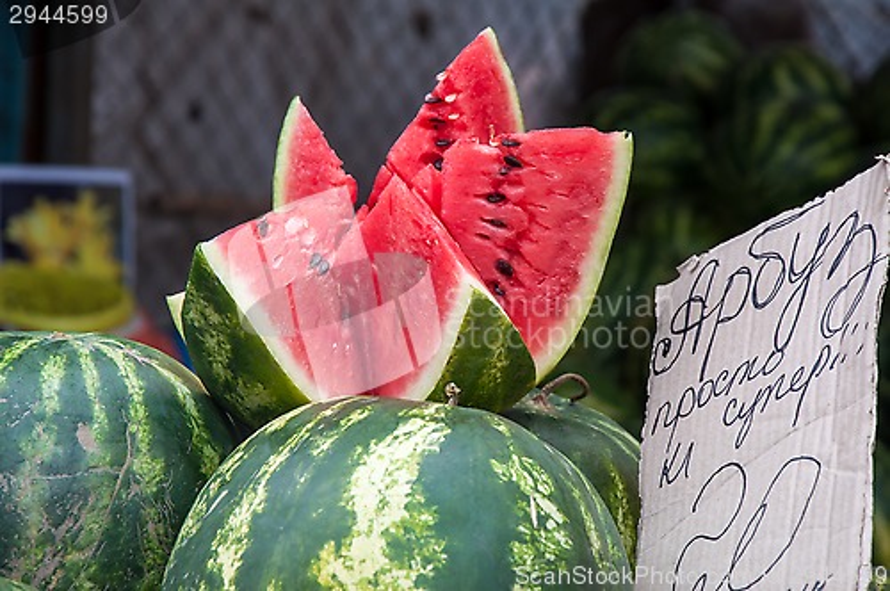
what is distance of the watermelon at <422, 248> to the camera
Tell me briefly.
Maybe 46 in.

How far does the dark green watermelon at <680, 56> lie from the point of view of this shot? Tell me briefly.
Somewhere near 110 in.

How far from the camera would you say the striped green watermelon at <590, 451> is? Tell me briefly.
46 in from the camera.

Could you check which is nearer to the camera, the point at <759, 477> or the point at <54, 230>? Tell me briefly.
The point at <759, 477> sits closer.

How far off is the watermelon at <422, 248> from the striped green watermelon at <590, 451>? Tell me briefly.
I'd say 7 in.

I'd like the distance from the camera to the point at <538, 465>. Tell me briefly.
The point at <538, 465> sits about 40 in away.

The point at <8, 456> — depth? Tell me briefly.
42 in.

